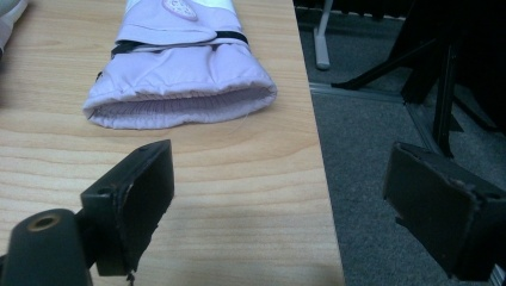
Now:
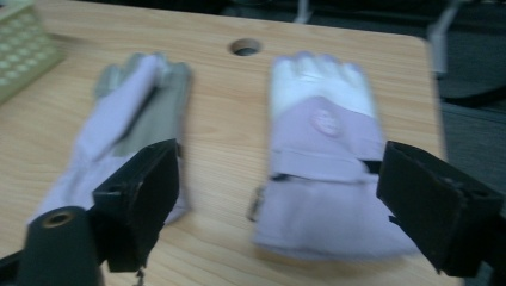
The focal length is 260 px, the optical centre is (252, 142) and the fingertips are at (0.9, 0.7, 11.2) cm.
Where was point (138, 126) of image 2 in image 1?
out of view
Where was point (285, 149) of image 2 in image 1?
[129, 23]
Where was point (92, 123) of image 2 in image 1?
out of view
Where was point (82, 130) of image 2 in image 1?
out of view
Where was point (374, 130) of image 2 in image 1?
[233, 19]
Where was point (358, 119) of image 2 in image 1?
[217, 12]
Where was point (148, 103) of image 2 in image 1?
out of view
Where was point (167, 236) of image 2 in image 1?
out of view
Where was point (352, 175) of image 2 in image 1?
[204, 39]
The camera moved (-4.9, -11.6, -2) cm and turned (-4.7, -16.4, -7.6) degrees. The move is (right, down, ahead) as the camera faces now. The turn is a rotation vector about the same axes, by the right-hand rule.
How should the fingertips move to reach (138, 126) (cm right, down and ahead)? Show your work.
In image 1: out of view, so can't triangulate
Depth by eye ≈ 26.4 cm
Right of the camera = (x - centre x) × depth / focal length = (138 - 252) × 26.4 / 260 = -11.6 cm
Down from the camera = (y - centre y) × depth / focal length = (126 - 142) × 26.4 / 260 = -1.6 cm
From the fingertips = (right, down, depth) - fingertips = (-11.6, -1.6, 26.4) - (0.9, 0.7, 11.2) = (-12.5, -2.3, 15.2) cm
If I closed now, would that point be between the fingertips? no
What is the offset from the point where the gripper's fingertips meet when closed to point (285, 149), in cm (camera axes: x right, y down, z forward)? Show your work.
In image 1: (129, 23)
Lens distortion: small
Corrected for the turn = (129, 23) rotated by (4.7, 16.4, 7.6) degrees = (225, -3)
Parallax in y = -3 - 149 = -152 px
Pixels from centre = -3 - 142 = -145 px
Depth = (focal length × move down - pixels from centre × move ahead) / parallax = (260 × (-11.6) - (-145) × (-2)) / (-152) = (-3016 - 290) / (-152) = -3306 / (-152) = 21.8 cm
Right of the camera = (x - centre x) × depth / focal length = (285 - 252) × 21.8 / 260 = 2.8 cm
Down from the camera = (y - centre y) × depth / focal length = (149 - 142) × 21.8 / 260 = 0.6 cm
From the fingertips = (right, down, depth) - fingertips = (2.8, 0.6, 21.8) - (0.9, 0.7, 11.2) = (1.9, -0.1, 10.6) cm
If I closed now, would that point be between the fingertips? no
